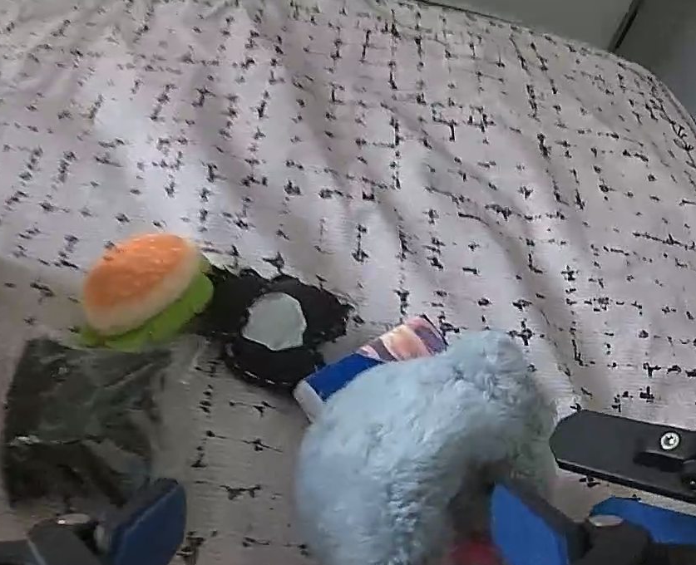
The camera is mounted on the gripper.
* **more remote of the point at (148, 81) and the point at (199, 185):** The point at (148, 81)
* **which farther the point at (654, 346) or the point at (417, 163):** The point at (417, 163)
* **the point at (575, 238) to the point at (148, 81) straight line:** 28.7 cm
